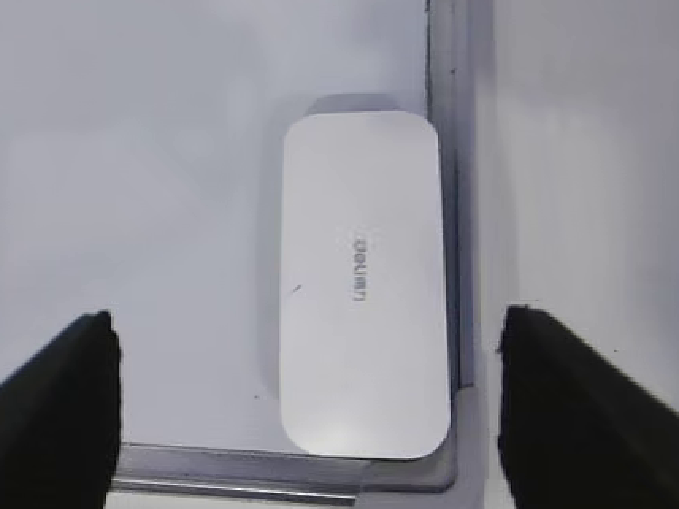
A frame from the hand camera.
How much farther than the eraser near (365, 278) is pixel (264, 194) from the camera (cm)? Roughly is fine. Around 5 cm, I think.
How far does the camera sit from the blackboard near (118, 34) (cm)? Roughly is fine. I'd estimate 35 cm.
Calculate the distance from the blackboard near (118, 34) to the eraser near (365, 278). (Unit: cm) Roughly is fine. That's roughly 17 cm.
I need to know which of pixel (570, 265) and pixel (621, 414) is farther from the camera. Pixel (570, 265) is the more distant one.
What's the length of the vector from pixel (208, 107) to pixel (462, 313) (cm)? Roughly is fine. About 14 cm, straight-line.
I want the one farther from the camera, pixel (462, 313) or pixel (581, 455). Pixel (462, 313) sits farther back.
